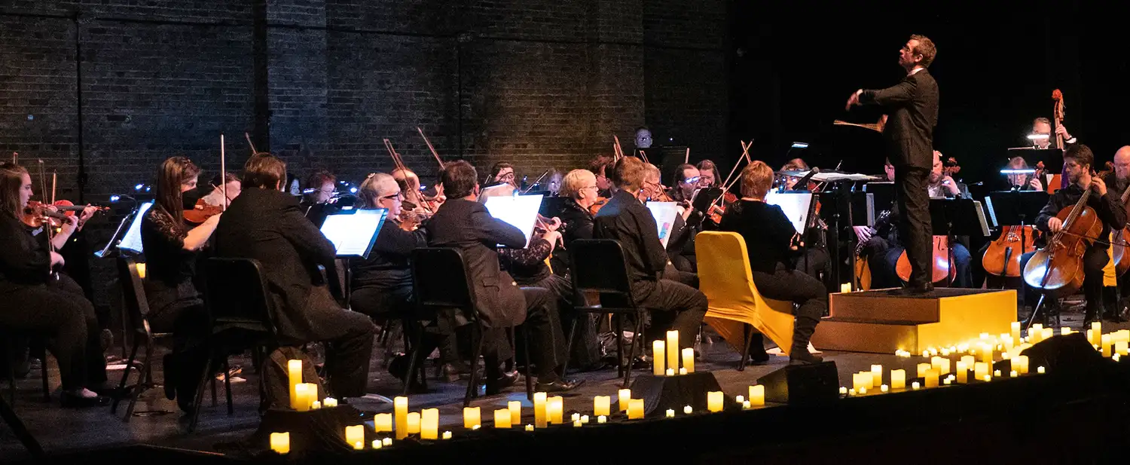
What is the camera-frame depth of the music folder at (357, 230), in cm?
637.9
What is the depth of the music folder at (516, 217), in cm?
672.7
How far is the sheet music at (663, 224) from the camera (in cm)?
743.8
